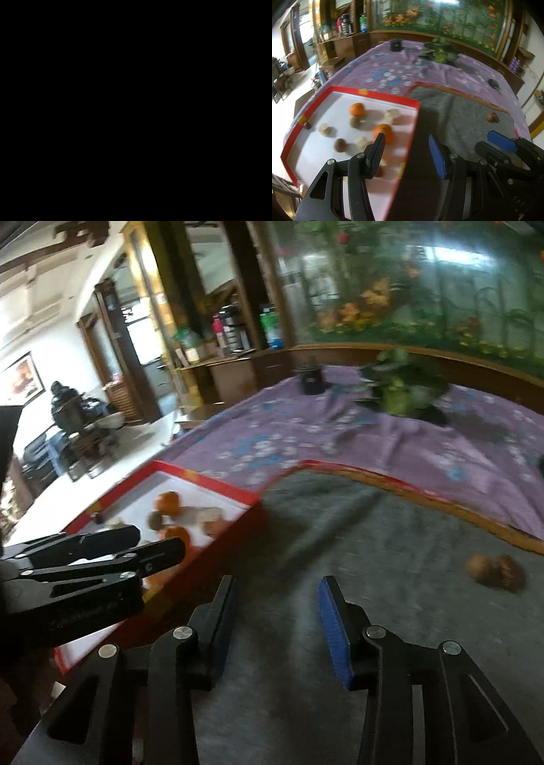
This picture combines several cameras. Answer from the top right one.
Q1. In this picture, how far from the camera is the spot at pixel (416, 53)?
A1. About 46.2 centimetres

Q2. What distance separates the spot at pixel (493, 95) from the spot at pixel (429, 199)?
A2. About 42.1 centimetres

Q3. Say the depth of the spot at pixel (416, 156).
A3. About 16.4 centimetres

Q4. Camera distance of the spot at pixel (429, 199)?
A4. About 11.9 centimetres

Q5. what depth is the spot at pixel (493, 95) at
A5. About 31.2 centimetres

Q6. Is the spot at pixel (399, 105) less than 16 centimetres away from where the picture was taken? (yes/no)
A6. No

